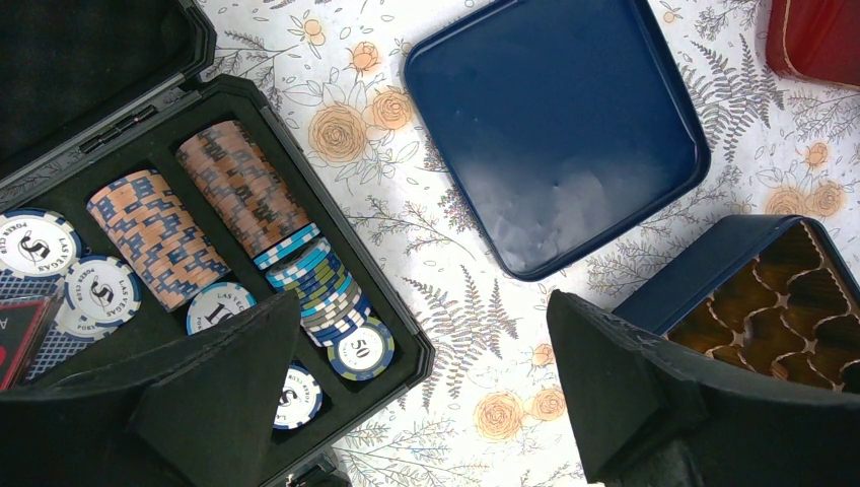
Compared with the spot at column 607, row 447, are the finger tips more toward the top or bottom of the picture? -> top
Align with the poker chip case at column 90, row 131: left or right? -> left
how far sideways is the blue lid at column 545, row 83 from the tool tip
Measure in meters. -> right: 0.08
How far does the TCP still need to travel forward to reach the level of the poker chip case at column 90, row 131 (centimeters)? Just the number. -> 11
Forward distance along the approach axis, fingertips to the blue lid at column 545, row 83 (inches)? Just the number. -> 8
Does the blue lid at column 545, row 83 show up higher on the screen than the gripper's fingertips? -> yes
